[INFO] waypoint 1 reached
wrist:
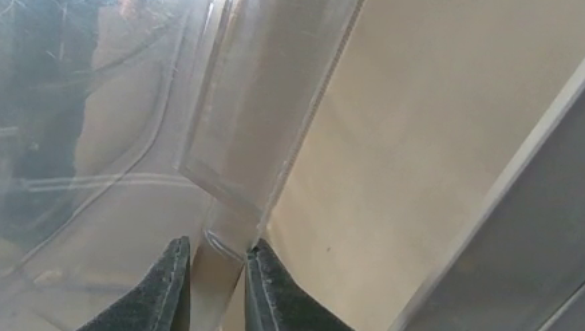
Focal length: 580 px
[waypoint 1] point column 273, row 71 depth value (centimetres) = 13.2
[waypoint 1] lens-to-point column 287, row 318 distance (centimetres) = 9.0
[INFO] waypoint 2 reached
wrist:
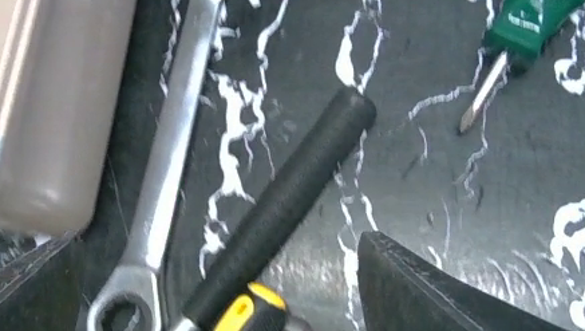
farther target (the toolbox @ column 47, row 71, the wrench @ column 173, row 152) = wrench
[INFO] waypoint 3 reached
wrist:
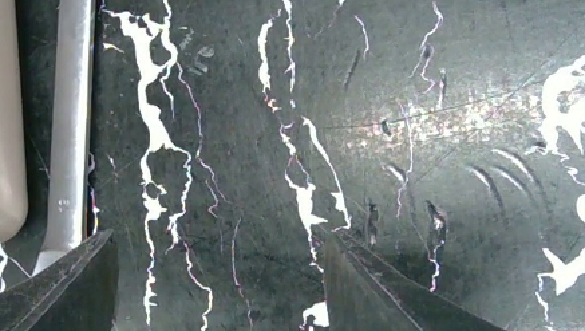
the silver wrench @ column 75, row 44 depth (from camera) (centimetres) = 24.6
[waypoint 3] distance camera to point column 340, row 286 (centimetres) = 13.1
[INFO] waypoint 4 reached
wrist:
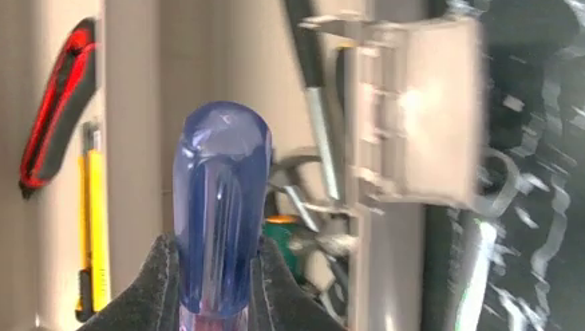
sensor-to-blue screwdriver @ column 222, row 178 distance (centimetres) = 11.0
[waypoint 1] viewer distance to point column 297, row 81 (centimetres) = 13.4
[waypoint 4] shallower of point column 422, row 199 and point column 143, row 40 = point column 422, row 199
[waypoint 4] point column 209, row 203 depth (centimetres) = 11.3
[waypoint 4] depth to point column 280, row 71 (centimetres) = 44.5
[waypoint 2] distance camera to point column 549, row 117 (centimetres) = 27.2
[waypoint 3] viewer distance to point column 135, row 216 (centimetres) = 23.9
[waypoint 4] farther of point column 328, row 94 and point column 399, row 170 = point column 328, row 94
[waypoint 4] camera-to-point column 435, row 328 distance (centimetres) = 39.9
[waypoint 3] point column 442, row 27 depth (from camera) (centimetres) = 20.7
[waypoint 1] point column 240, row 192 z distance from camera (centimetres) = 14.6
